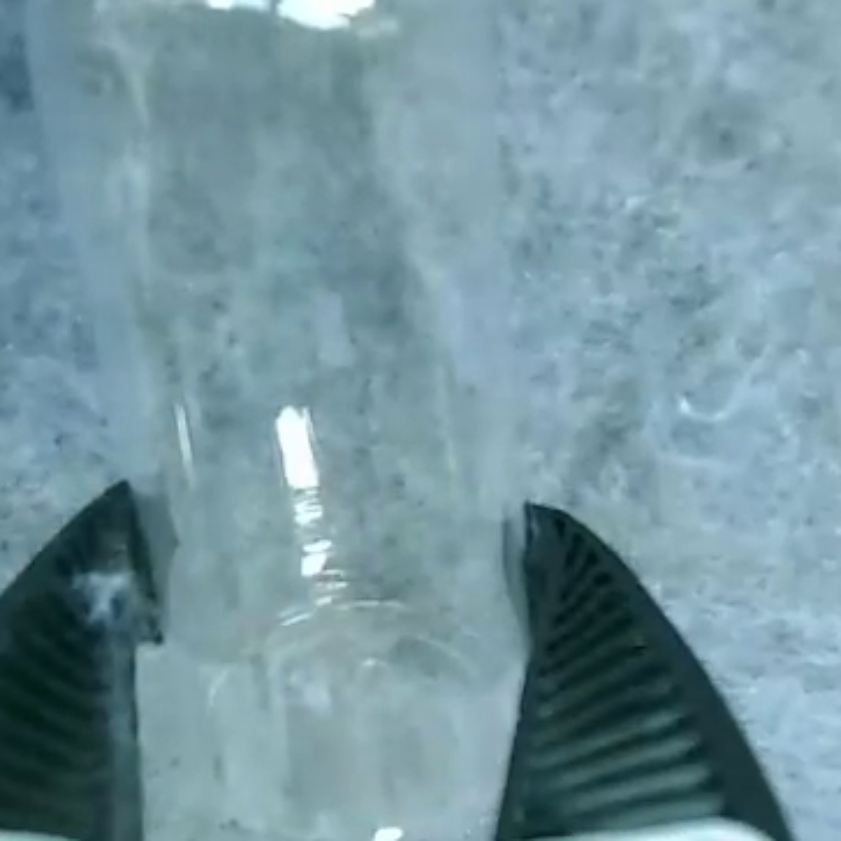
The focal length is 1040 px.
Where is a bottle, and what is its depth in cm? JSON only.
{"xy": [260, 61], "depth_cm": 10.7}
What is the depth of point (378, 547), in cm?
12.9
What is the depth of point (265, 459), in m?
0.124
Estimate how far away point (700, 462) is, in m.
0.134
